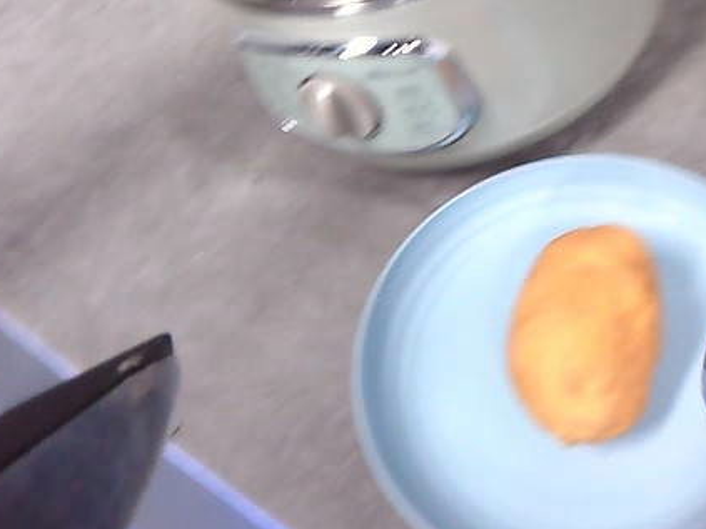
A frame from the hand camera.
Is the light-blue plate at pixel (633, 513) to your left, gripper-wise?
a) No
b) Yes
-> a
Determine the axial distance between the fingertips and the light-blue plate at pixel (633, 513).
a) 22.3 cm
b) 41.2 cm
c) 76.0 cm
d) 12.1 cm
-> d
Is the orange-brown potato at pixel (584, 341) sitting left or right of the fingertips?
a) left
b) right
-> b
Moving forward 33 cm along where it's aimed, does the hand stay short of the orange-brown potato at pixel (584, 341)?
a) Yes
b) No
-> b
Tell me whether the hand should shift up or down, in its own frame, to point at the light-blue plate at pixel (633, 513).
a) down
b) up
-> a
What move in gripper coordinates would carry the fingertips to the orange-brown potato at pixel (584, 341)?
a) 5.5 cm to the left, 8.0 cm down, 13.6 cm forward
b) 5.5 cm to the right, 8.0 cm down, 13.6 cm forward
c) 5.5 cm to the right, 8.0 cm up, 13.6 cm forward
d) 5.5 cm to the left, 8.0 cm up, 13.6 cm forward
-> b
